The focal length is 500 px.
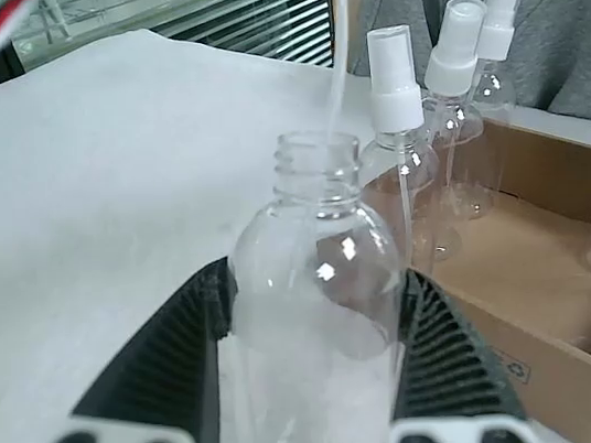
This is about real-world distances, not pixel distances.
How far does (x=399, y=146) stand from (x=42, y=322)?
244mm

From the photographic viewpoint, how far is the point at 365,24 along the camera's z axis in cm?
49.9

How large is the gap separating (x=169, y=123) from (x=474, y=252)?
0.36m

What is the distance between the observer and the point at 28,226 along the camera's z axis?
406mm

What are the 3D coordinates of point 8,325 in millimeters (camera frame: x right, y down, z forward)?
(-177, 64, 318)

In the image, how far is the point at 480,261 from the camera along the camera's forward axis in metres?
0.31

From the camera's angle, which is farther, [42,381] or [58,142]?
[58,142]

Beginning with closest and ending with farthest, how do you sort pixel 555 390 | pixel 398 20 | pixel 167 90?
pixel 555 390 → pixel 398 20 → pixel 167 90

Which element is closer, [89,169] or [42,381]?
[42,381]

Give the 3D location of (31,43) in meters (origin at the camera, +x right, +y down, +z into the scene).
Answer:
(-0.348, -0.235, 0.675)

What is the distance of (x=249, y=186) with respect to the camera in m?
0.42

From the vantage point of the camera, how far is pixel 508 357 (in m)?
0.21

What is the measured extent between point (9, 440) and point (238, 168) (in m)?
0.27

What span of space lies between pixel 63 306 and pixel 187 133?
241 millimetres

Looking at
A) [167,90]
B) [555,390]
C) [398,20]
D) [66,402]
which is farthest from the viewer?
[167,90]

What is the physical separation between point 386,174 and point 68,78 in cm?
59.3

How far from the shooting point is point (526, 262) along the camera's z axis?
30.5 centimetres

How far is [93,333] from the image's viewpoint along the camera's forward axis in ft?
1.00

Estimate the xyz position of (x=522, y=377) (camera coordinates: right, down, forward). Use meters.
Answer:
(0.096, 0.066, 0.208)

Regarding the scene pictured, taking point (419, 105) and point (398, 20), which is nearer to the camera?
point (419, 105)

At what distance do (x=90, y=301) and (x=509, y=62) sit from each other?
0.38m

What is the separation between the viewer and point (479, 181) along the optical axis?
0.32 m

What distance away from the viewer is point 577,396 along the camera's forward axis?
19.2cm
